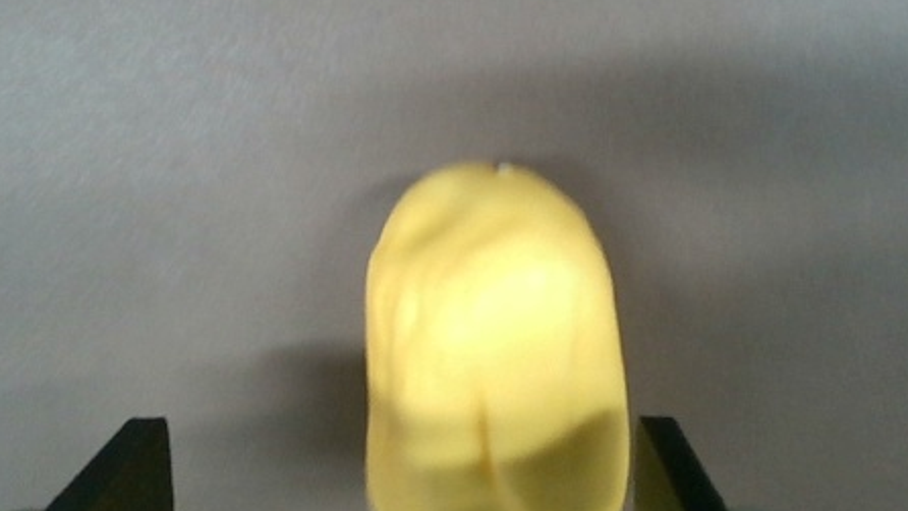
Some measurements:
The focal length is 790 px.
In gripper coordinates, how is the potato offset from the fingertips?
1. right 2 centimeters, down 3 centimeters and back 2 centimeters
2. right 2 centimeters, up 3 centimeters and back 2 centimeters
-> 2
